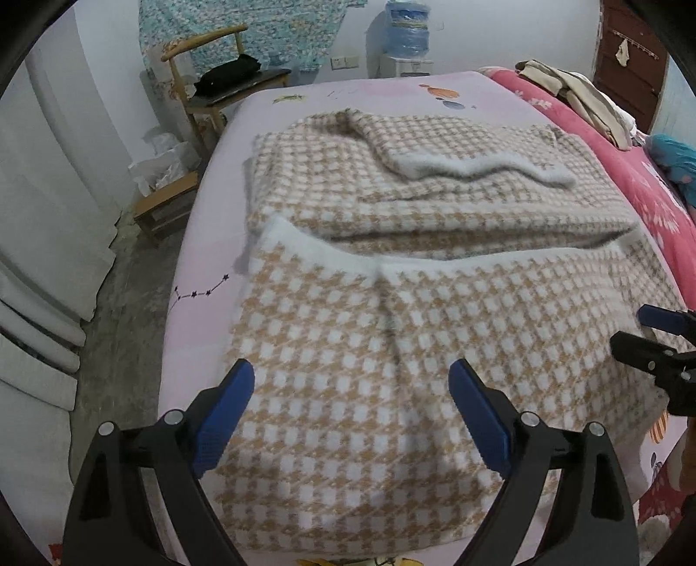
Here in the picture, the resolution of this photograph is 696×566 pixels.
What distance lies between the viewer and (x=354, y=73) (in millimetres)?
1223

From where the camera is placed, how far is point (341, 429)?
10.7 cm

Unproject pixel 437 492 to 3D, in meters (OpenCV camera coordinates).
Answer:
(0.040, 0.089, 0.090)

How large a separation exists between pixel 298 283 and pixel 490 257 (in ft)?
0.38

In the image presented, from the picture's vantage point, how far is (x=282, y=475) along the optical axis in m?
0.10

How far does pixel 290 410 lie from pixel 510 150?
26.3cm

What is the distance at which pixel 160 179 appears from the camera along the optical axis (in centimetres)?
95.1

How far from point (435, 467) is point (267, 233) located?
145 millimetres

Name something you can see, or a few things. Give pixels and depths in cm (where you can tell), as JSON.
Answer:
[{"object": "pink bed sheet", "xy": [204, 304], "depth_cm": 17.5}, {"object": "water dispenser", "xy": [406, 39]}, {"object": "white fuzzy hem", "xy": [435, 266], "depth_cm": 14.9}, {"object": "tan-and-white checked knit garment", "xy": [391, 330], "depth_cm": 13.7}, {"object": "brown door", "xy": [630, 57]}, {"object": "wooden chair", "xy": [243, 89], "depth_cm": 70.1}]

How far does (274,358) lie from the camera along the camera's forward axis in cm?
12.7

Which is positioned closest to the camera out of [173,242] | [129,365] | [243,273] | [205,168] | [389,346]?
[389,346]

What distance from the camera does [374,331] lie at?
139mm

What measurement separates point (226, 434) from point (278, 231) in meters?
0.10

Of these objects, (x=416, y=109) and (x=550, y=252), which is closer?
(x=550, y=252)

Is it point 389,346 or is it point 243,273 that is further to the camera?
point 243,273

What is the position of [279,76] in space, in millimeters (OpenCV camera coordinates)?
(-261, -833, 758)

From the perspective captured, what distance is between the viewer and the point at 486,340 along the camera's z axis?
12.4 cm

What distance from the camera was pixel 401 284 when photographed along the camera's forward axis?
14.5cm
